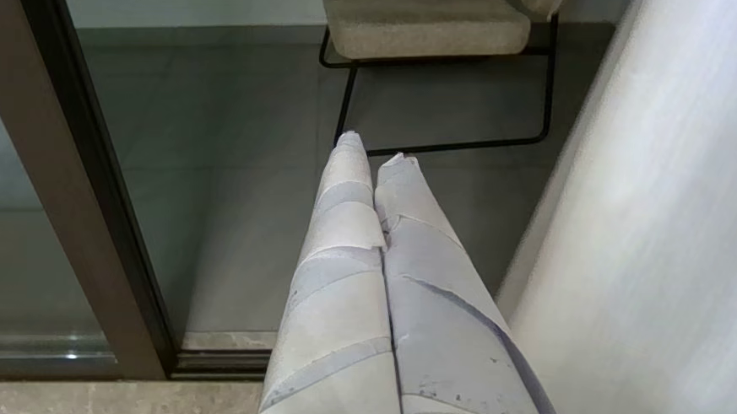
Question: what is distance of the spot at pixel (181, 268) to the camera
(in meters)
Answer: approximately 1.329 meters

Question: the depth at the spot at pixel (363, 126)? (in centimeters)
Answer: approximately 176.7 centimeters

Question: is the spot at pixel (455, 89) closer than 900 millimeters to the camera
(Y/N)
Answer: N

